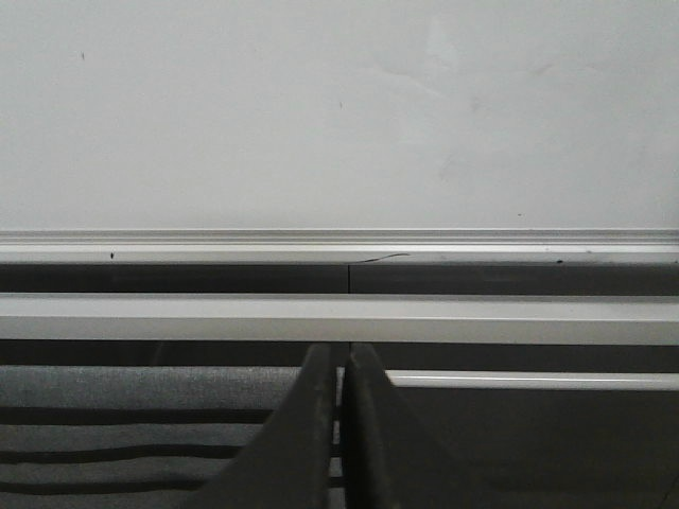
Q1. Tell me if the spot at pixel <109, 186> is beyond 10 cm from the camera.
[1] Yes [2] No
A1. [1] Yes

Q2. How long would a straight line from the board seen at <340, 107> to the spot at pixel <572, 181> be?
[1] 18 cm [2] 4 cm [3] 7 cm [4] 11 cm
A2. [4] 11 cm

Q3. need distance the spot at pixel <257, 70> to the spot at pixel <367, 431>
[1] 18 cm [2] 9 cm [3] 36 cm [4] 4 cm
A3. [1] 18 cm

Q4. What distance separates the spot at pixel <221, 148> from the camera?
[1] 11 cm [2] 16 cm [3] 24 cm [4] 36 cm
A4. [3] 24 cm

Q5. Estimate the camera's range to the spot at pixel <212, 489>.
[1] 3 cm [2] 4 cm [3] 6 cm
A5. [3] 6 cm

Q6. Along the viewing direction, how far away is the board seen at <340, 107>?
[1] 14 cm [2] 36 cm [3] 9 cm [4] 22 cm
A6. [4] 22 cm

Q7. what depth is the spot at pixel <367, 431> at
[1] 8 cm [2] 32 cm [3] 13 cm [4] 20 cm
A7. [1] 8 cm

